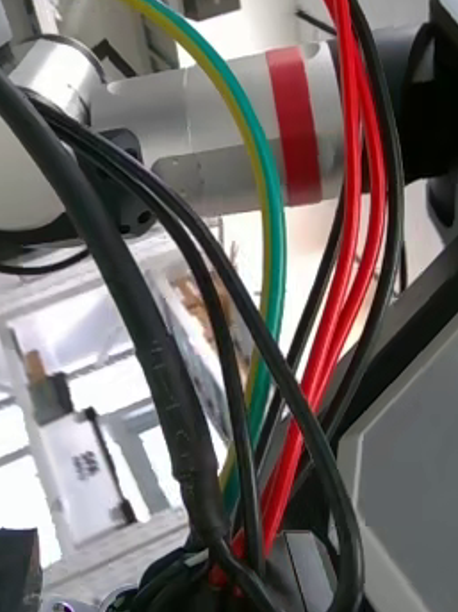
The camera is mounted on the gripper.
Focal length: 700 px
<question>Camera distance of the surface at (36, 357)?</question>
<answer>328.7 centimeters</answer>
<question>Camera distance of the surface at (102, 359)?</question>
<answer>333.0 centimeters</answer>
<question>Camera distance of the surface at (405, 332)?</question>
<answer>22.9 centimeters</answer>
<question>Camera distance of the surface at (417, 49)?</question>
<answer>35.9 centimeters</answer>
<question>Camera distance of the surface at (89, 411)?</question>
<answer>314.4 centimeters</answer>
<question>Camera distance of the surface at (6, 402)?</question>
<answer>324.6 centimeters</answer>
